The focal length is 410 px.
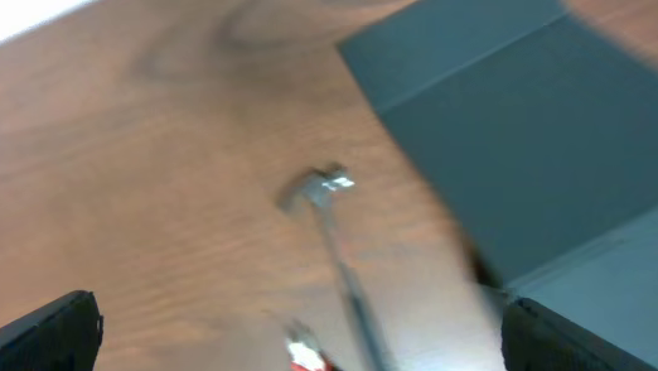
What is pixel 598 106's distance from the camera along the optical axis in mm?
323

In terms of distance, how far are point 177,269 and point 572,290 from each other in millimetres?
331

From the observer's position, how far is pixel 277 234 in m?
0.36

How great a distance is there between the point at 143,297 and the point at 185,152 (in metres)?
0.14

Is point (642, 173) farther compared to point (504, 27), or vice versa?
point (504, 27)

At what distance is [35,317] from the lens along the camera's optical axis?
0.07 metres

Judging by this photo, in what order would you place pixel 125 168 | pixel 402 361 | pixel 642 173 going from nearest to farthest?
pixel 642 173 < pixel 402 361 < pixel 125 168

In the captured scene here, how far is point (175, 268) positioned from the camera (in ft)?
1.17

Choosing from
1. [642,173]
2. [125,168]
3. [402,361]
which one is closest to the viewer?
[642,173]

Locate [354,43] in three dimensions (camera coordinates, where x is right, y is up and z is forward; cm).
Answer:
(2.4, 13.3, 38.2)

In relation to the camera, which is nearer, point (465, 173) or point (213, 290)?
point (465, 173)

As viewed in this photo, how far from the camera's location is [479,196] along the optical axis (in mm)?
305

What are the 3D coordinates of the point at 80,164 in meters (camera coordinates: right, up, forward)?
(-0.238, 0.020, 0.374)

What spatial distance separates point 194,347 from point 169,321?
0.03 m

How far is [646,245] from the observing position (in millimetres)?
346

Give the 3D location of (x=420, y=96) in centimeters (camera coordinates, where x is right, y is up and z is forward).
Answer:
(8.2, 8.0, 37.1)

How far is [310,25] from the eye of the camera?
386 mm

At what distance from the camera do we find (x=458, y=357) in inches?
13.41

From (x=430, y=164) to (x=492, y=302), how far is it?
0.12 meters

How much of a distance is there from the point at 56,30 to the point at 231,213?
0.27 metres

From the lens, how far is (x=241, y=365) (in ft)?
1.13

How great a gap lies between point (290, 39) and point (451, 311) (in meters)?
0.28
